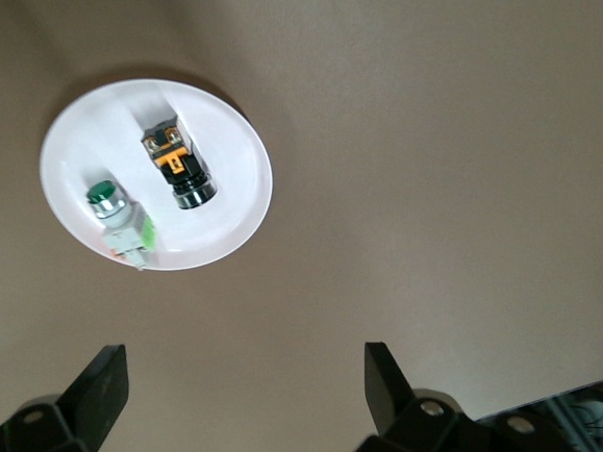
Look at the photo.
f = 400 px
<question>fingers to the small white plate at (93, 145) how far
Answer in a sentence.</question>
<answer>The distance from the fingertips to the small white plate at (93, 145) is 226 mm.</answer>
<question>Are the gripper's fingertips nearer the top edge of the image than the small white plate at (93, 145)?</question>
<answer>No.</answer>
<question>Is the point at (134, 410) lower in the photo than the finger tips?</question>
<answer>Yes.</answer>
